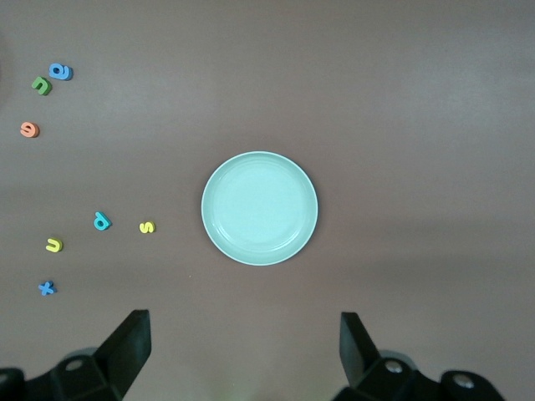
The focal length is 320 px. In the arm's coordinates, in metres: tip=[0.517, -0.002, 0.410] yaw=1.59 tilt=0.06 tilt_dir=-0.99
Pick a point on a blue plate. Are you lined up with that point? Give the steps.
Blue plate: at (259, 208)
Where the gripper would land: (272, 201)
Offset right in the image ≈ -0.022 m
Offset up in the image ≈ -0.012 m
Image right, in the arm's axes = (cos(yaw), sin(yaw)) = (cos(1.59), sin(1.59)) = (-0.019, 1.000)
Image up, in the arm's axes = (-sin(yaw), cos(yaw)) = (-1.000, -0.019)
Move = offset right · image right + offset up · image up = -0.022 · (-0.019, 1.000) + (-0.012) · (-1.000, -0.019) = (0.012, -0.022) m
Goal = tip + move = (0.517, -0.002) + (0.012, -0.022) = (0.529, -0.024) m
Distance to move = √(0.012² + (-0.022)²) = 0.025 m
Lined up (within 0.02 m)? 0.025 ≥ 0.02, so no
